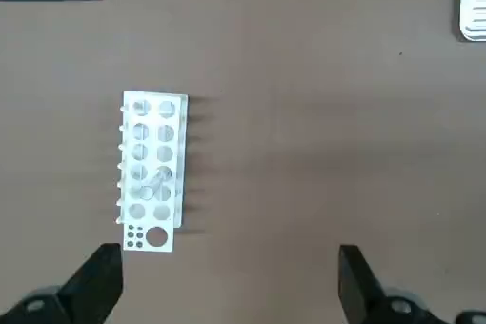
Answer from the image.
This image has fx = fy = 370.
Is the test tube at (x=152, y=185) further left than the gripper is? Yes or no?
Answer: Yes.
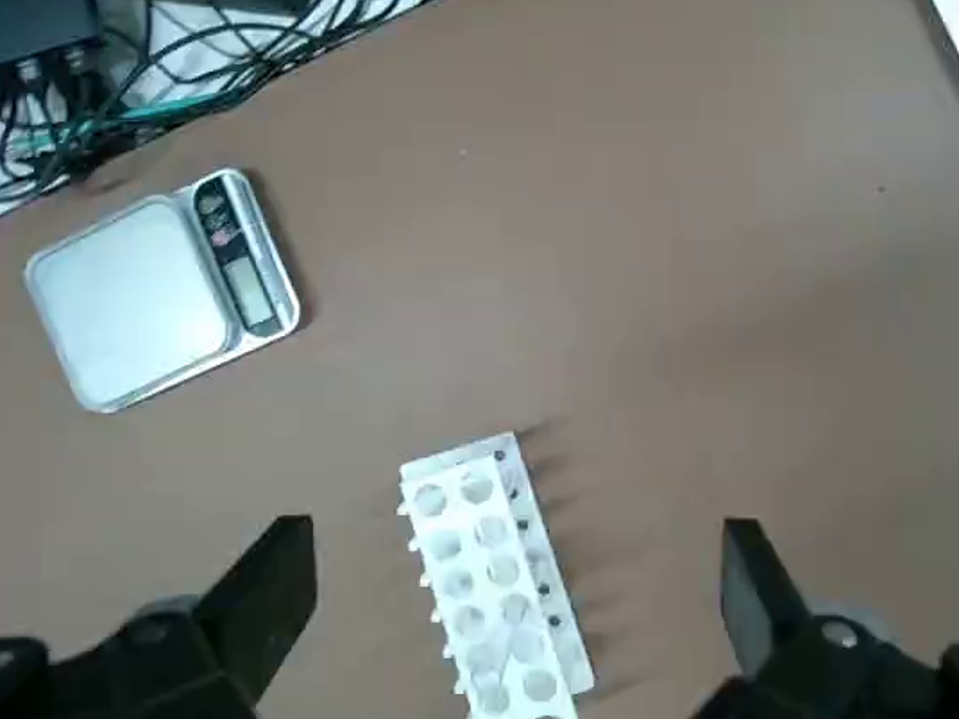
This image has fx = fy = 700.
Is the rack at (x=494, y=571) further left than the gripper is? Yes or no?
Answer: Yes.
